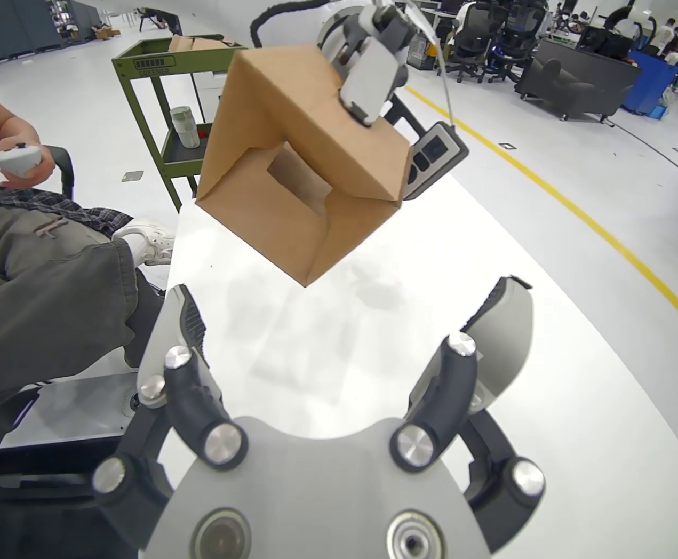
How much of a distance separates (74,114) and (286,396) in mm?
3408

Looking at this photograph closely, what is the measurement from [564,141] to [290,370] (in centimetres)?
335.7

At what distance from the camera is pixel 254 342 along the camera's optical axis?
0.329m

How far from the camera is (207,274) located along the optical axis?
1.267ft

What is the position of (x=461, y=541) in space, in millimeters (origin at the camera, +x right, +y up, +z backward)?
(22, -48, -45)

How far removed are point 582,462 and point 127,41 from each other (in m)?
6.317

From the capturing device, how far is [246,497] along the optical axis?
0.050 m

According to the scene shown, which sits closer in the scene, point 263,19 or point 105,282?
point 263,19

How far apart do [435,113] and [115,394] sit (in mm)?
3097

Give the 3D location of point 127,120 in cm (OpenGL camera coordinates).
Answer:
(-184.6, 138.5, -197.9)

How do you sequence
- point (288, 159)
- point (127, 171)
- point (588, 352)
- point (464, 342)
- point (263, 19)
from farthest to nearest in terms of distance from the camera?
point (127, 171), point (588, 352), point (263, 19), point (288, 159), point (464, 342)

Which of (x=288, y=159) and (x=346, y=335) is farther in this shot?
(x=346, y=335)

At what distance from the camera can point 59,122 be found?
1930mm

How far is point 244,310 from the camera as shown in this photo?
0.355 metres

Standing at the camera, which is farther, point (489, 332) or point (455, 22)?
point (455, 22)

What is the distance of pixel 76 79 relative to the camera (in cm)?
264.4

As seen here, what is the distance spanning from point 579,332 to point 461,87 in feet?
13.188

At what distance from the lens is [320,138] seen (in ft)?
0.320

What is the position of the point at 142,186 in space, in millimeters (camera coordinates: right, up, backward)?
(-1185, 555, -1414)

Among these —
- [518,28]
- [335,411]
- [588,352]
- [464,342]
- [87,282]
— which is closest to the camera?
[464,342]

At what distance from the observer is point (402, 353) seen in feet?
1.082

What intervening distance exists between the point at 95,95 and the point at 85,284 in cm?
354.0

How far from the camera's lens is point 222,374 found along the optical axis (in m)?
0.303
